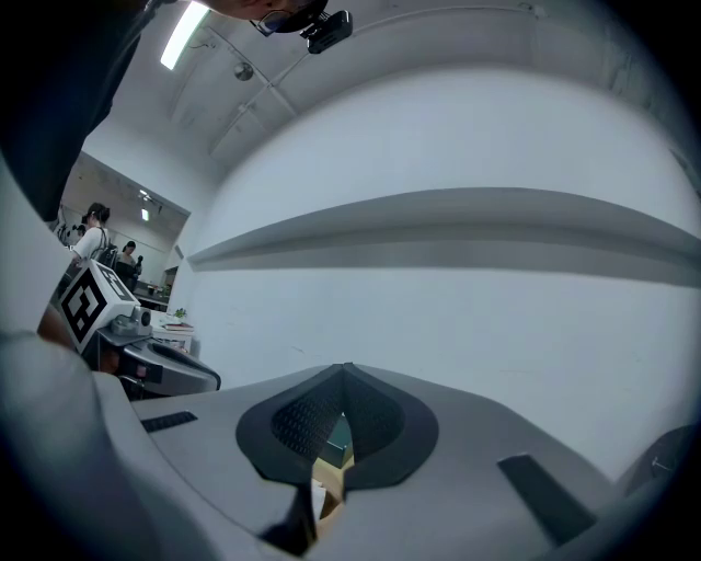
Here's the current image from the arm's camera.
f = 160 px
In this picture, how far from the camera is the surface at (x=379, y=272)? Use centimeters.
Its depth is about 56.3 cm.
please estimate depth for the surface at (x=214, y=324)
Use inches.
The depth is 40.8 in.
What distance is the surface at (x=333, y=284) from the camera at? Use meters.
Around 0.635 m.
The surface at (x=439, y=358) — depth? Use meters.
Depth: 0.398 m.
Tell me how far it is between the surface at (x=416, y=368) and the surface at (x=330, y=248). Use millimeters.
Looks like 550 mm.
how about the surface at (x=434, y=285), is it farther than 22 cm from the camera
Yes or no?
Yes
